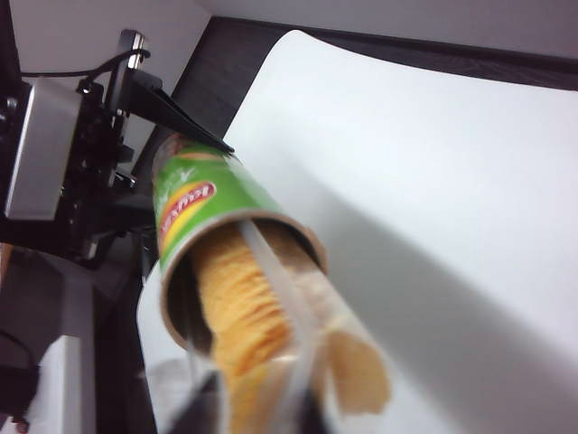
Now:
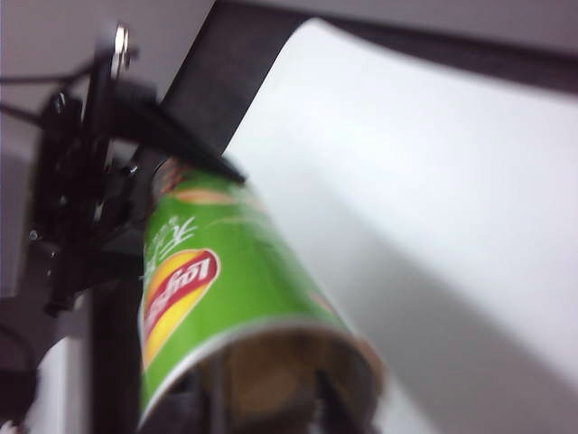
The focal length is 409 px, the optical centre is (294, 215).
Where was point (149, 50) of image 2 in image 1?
[147, 64]
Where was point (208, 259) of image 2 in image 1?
moved
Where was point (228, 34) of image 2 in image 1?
[224, 47]
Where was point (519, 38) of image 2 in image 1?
[503, 42]
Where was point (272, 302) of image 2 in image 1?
moved
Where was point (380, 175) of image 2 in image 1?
[354, 166]
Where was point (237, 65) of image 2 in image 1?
[233, 77]
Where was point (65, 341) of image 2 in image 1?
[61, 341]
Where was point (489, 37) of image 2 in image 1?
[475, 42]
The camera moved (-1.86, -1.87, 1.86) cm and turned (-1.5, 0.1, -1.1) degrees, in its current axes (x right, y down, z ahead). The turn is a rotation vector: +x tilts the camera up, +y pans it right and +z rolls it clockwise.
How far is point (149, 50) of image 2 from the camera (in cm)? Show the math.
Match in image 1: (147, 64)
Lens distortion: small
Without the rotation = (147, 64) rotated by (1.5, -0.1, 1.1) degrees = (148, 49)
Shift in x = 148 - 149 = -1 px, too small to triangulate
Depth ≈ 314.2 cm
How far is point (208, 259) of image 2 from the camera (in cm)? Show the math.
Match in image 1: it moved, so can't triangulate
Depth ≈ 14.4 cm
